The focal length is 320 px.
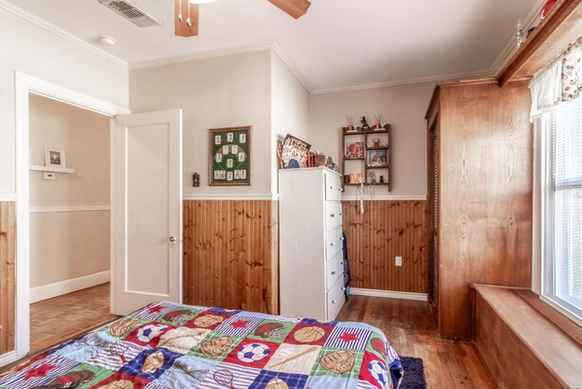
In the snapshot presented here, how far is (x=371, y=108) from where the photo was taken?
4.05 m

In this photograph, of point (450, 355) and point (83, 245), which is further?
point (83, 245)

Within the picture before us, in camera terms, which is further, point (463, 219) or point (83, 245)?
point (83, 245)

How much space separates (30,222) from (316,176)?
3.36 meters

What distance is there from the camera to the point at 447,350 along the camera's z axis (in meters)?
2.54

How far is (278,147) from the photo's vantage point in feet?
10.0

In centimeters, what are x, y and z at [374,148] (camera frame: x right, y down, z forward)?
(104, -57, 398)

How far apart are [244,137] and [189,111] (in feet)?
2.23

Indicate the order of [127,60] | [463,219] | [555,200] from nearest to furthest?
[555,200], [463,219], [127,60]

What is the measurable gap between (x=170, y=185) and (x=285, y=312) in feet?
5.25

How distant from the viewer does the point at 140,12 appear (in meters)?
2.42

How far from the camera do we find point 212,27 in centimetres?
265

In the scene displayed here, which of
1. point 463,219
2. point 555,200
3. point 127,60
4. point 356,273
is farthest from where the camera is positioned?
point 356,273

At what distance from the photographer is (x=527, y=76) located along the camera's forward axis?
7.97 ft

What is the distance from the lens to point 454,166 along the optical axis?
2689 mm

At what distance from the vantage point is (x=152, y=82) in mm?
3316

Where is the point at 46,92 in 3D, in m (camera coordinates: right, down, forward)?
(-1.96, -0.82, 2.56)

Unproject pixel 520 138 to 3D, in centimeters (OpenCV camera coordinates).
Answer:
(180, -43, 252)

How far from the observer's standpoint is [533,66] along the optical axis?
87.1 inches

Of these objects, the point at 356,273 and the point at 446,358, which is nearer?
the point at 446,358

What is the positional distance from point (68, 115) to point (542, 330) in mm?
5171

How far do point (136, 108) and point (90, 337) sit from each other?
8.51 feet

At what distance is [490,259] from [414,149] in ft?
5.52
